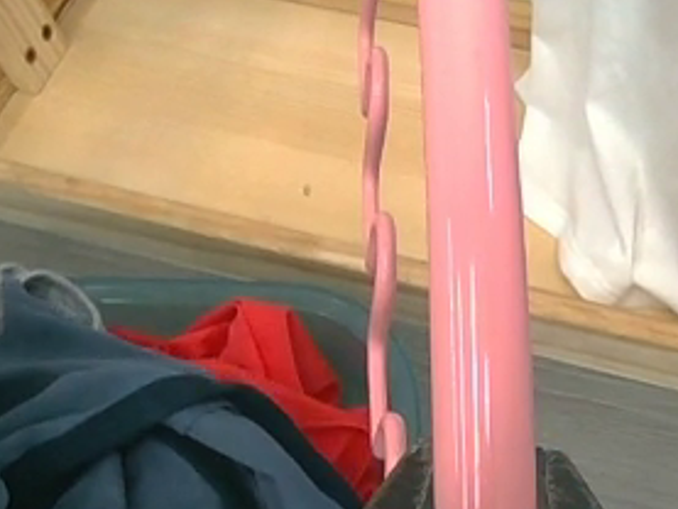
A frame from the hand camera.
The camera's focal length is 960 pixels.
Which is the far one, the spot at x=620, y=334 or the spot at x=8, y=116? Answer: The spot at x=8, y=116
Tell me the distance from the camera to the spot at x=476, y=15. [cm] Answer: 12.2 cm
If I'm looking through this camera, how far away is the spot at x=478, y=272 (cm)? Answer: 11.0 cm
